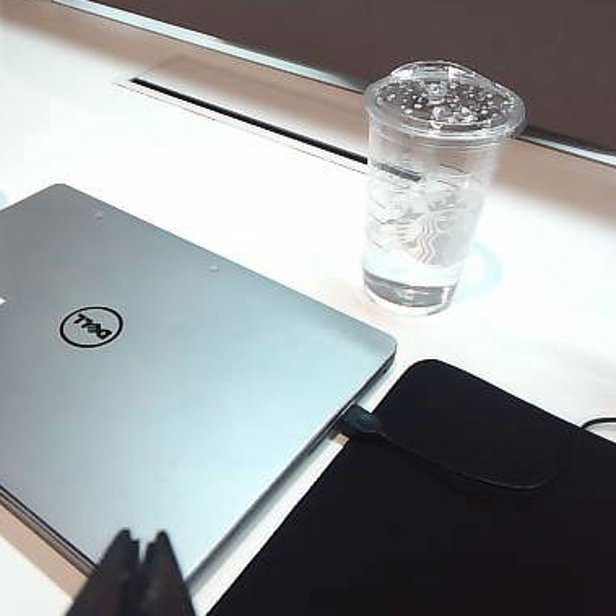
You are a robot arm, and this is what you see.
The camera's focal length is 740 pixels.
Please say if the laptop is on the left or right of the tool.
Pretty sure it's left.
how far is the laptop in front of gripper along the direction its pointing
A rough figure will do.
28 centimeters or so.
